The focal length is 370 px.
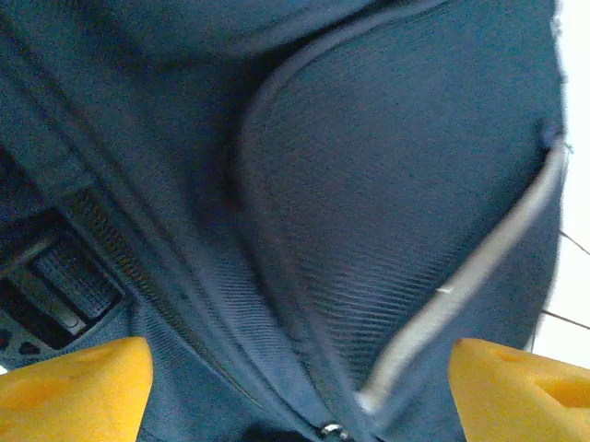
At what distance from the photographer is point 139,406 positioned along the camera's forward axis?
8.8 cm

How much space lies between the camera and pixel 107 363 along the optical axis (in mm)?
75

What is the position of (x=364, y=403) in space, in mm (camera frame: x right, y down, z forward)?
(24, 61, 122)

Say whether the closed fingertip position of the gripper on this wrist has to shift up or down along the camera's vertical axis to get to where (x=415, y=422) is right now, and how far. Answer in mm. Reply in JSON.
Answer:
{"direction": "down", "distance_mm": 42}

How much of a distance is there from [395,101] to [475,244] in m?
0.075

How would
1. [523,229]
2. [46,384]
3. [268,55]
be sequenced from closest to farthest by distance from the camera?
[46,384]
[268,55]
[523,229]

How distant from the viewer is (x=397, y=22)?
0.135 metres

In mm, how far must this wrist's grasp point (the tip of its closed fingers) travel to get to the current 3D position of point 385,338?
51

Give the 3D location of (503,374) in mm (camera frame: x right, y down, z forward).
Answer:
(42, 30, 72)

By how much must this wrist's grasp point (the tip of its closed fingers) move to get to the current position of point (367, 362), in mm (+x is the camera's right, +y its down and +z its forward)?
(24, 14, 33)

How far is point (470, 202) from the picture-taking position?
0.167m

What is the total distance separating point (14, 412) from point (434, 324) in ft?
0.421

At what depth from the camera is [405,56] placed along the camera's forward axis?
0.138m

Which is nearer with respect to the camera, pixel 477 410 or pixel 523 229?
pixel 477 410

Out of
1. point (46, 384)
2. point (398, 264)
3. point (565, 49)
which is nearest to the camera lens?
point (46, 384)

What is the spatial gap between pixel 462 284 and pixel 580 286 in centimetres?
48.5

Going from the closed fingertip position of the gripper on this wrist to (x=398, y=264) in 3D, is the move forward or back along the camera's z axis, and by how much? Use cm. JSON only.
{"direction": "forward", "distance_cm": 4.7}

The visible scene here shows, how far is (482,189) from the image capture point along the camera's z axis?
173 millimetres

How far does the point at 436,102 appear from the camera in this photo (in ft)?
0.500

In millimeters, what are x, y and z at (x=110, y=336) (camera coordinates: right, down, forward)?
(-63, 39, 124)

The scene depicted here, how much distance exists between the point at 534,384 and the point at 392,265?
0.072 m

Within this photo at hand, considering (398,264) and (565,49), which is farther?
(565,49)

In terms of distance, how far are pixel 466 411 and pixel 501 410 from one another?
0.053 ft

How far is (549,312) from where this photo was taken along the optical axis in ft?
1.443

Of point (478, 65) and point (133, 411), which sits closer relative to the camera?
point (133, 411)

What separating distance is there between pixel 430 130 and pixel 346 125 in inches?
1.85

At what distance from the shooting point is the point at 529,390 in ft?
0.215
